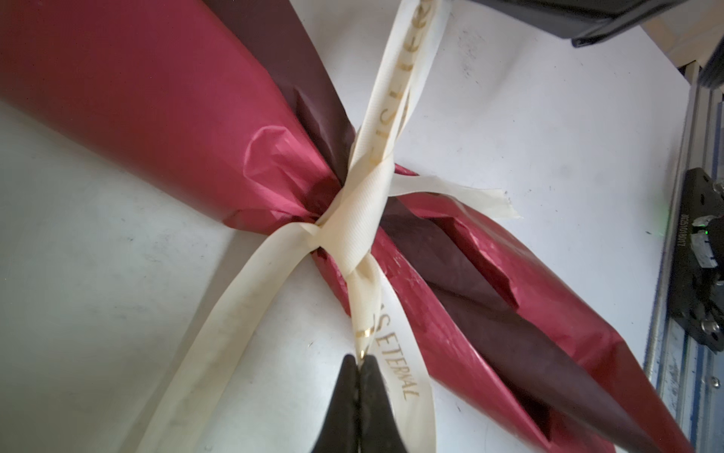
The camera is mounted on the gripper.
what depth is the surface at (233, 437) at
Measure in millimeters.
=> 130 mm
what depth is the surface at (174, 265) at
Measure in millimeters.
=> 135 mm
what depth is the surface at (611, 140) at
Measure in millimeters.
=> 284 mm
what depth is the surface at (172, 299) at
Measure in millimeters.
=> 132 mm
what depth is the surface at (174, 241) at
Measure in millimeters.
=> 137 mm
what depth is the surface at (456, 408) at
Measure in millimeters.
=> 170 mm
